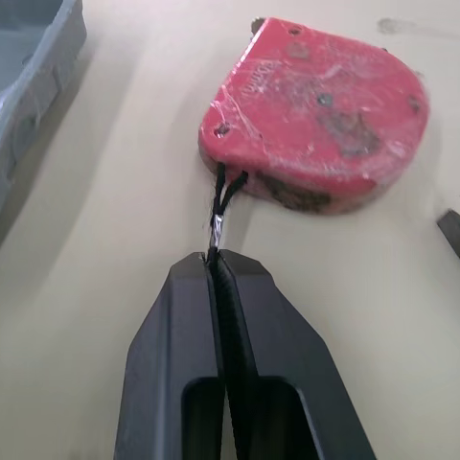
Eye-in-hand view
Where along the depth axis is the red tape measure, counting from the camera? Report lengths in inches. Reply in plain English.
Depth: 4.3 inches.
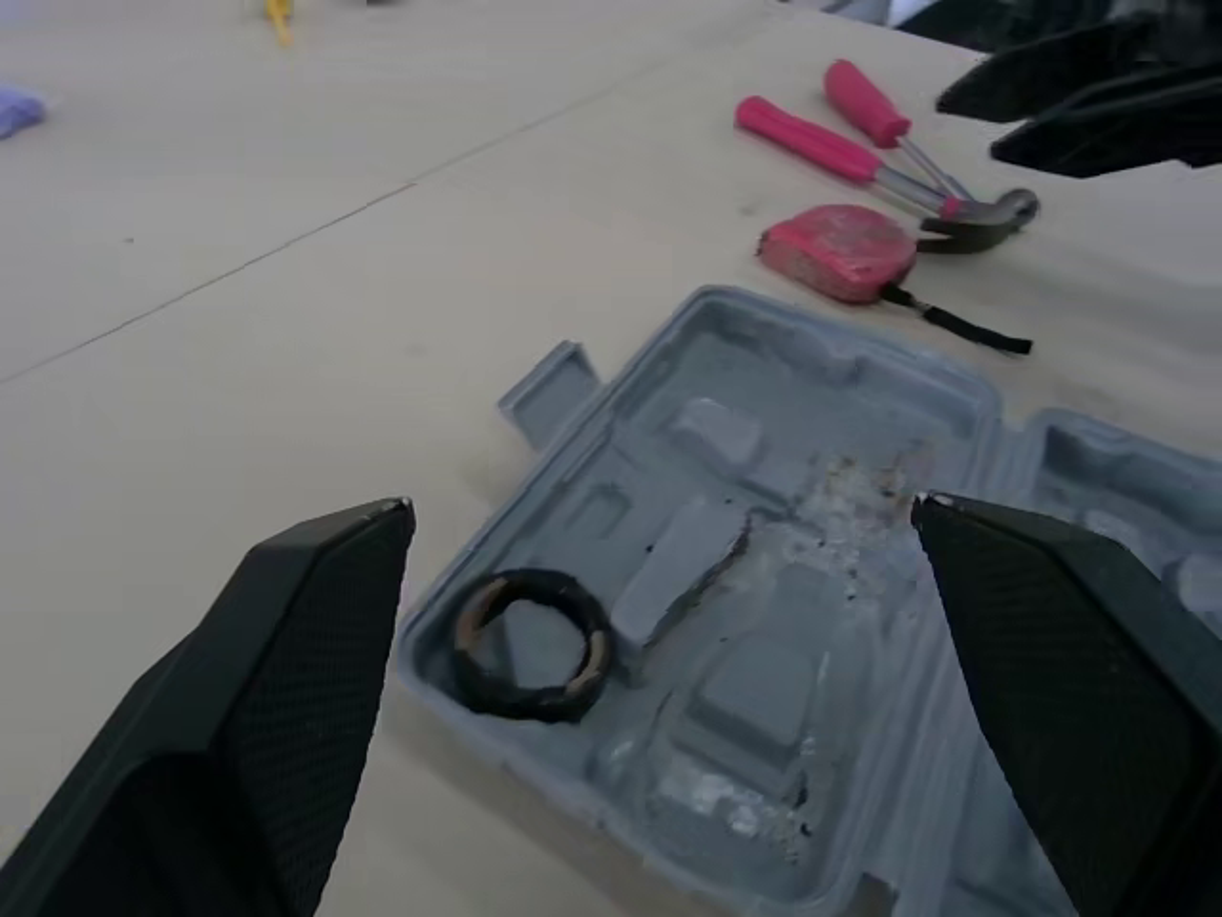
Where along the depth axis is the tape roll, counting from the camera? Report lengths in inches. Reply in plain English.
Depth: 7.4 inches.
